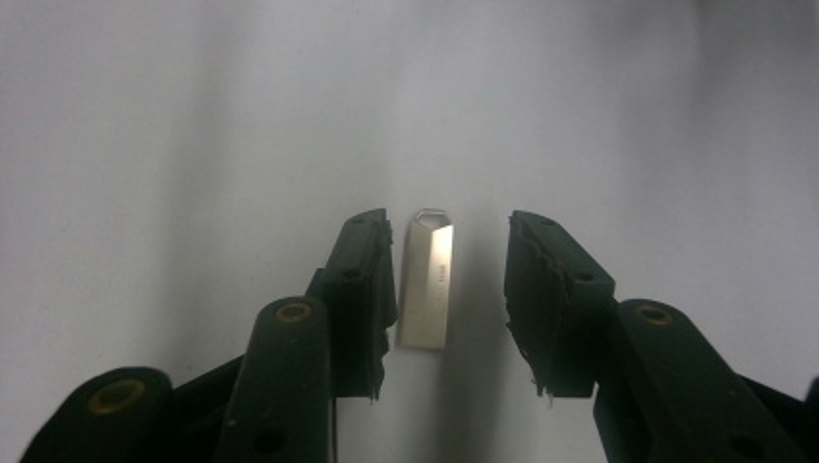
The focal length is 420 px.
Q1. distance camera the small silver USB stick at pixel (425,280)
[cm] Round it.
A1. Its depth is about 12 cm.

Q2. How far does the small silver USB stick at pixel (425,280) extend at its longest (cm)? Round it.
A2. Roughly 4 cm.

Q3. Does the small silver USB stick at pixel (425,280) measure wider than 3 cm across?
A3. No

